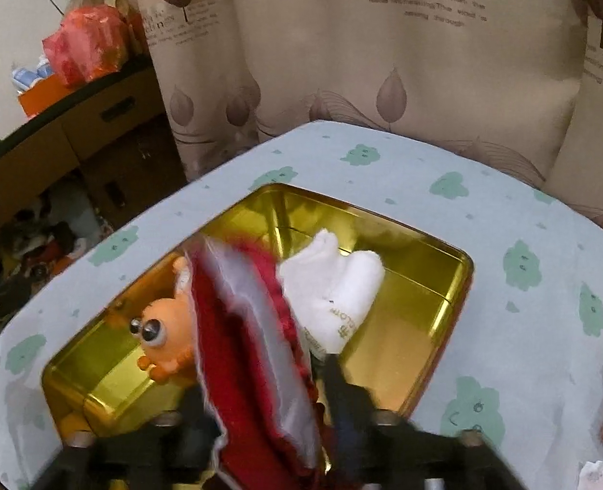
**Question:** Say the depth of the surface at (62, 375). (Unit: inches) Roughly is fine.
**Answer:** Approximately 5 inches.

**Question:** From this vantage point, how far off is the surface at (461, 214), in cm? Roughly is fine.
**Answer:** That's 28 centimetres.

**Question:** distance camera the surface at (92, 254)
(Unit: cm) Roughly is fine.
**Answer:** It's about 28 centimetres away.

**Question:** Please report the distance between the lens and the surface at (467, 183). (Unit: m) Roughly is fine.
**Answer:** 0.32 metres from the camera.

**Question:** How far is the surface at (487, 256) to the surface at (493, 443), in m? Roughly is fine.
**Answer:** I'd say 0.16 metres.

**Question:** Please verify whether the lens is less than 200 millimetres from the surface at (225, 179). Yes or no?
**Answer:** no

